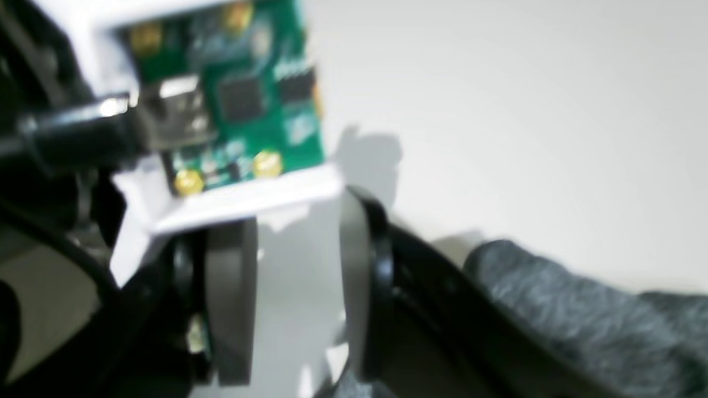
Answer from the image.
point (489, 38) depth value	32 cm
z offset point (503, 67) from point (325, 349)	7 cm
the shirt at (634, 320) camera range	21 cm
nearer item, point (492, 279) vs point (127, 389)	Point (127, 389)
